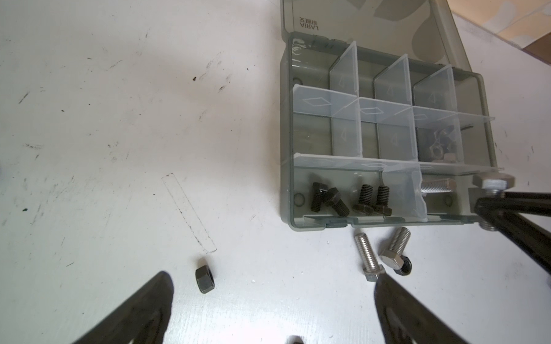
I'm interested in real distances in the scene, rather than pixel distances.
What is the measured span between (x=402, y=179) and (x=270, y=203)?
0.16m

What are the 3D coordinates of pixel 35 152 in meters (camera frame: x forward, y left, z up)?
(0.186, 0.221, 0.017)

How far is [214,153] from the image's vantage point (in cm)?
23.0

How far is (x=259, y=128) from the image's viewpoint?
9.79 inches

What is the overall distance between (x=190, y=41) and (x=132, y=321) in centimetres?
26.3

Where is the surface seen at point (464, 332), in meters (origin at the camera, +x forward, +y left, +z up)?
(0.287, -0.262, -0.208)

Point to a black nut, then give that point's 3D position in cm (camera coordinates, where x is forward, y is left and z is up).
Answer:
(204, 280), at (19.3, 6.6, -9.5)

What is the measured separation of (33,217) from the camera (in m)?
0.18

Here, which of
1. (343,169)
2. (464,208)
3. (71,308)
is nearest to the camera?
(71,308)

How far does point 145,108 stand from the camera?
8.52 inches

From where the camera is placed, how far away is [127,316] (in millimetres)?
69

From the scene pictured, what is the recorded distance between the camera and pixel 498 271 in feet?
1.05

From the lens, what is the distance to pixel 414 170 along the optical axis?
235mm

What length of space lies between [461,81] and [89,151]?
18.93 inches

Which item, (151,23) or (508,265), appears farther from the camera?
(508,265)

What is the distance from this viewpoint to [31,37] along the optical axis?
0.20m

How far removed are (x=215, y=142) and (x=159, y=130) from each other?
2.28 inches

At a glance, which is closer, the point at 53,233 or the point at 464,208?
the point at 53,233
